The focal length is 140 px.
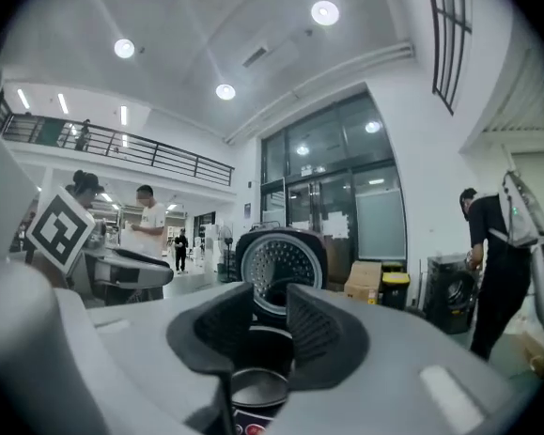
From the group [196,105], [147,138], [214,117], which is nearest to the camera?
[147,138]

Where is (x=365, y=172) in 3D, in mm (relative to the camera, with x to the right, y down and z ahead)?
(1881, -896, 2456)

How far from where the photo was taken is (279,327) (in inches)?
13.33

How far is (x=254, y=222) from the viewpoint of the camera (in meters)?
4.007

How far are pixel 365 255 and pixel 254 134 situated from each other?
15.481ft

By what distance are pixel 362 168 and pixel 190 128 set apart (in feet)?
16.560

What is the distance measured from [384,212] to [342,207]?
82.5cm

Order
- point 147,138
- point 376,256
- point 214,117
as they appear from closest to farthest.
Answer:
1. point 376,256
2. point 147,138
3. point 214,117

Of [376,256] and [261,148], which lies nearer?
[376,256]

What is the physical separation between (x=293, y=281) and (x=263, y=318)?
15.1cm

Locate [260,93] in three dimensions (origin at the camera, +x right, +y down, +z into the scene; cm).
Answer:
(-30.8, -344.1, 315.4)

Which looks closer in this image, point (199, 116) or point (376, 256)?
point (376, 256)

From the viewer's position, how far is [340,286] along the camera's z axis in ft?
8.480

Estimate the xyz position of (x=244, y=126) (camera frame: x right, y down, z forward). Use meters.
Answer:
(-0.877, -2.941, 4.040)

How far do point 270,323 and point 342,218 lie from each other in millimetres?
2774

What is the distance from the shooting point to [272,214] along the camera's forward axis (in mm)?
4014

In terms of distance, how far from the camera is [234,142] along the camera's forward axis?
4793mm

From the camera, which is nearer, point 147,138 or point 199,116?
point 147,138

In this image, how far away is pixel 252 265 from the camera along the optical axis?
1.304ft

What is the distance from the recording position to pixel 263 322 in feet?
1.179

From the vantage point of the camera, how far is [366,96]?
2353 mm

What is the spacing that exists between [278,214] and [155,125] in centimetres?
449.1

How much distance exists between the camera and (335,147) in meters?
2.928
